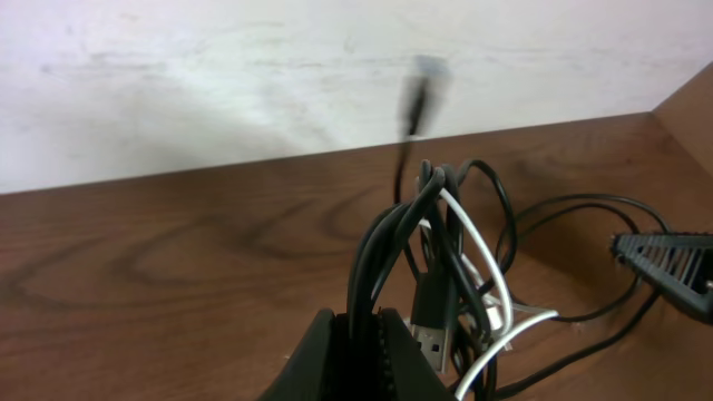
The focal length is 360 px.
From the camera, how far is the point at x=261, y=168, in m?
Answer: Around 0.439 m.
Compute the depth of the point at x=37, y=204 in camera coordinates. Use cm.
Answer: Around 34.8 cm.
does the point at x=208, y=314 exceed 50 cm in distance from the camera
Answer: No.
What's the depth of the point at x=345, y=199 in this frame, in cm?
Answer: Around 44.7 cm.
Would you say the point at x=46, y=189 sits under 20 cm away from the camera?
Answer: No.
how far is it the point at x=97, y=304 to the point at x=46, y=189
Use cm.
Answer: Around 13.7 cm.
